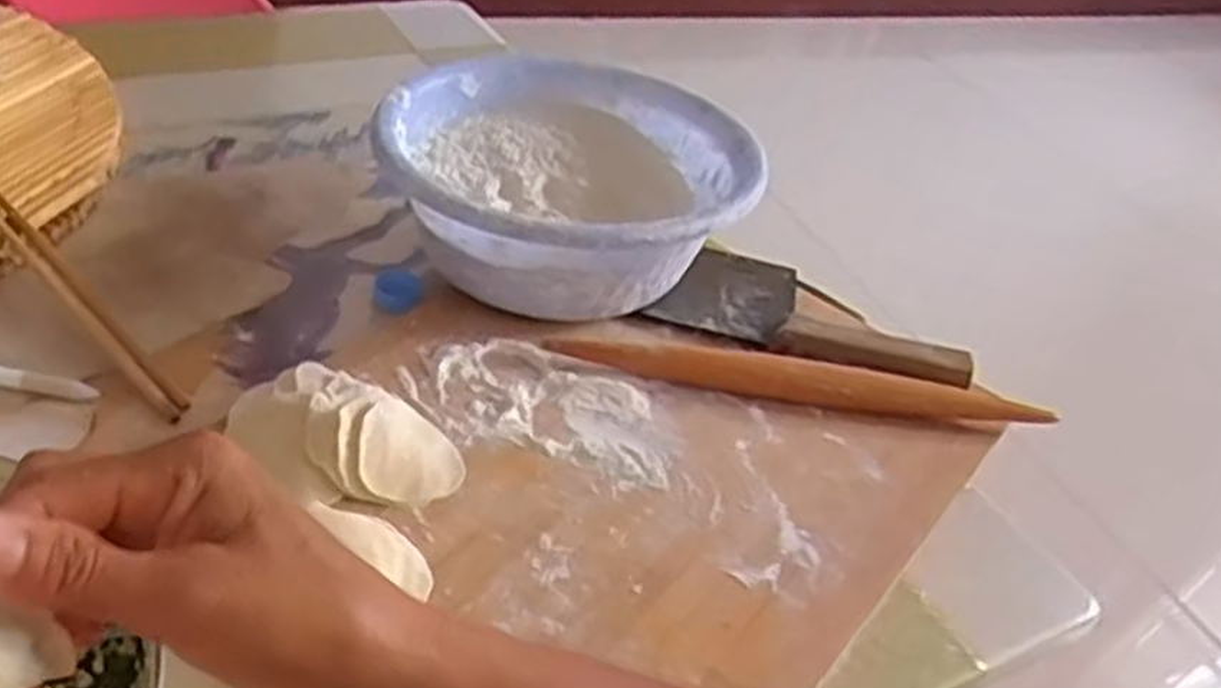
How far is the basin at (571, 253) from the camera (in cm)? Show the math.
Opposite edges: (371, 134), (768, 186)
Real size ≈ 25.3 cm
Apparent size = sqrt((768 - 371)^2 + (186 - 134)^2) = 400 px
Focal length ≈ 1030 px
Distance = focal length * real size / apparent size = 1030 * 25.3 / 400 = 65.1 cm
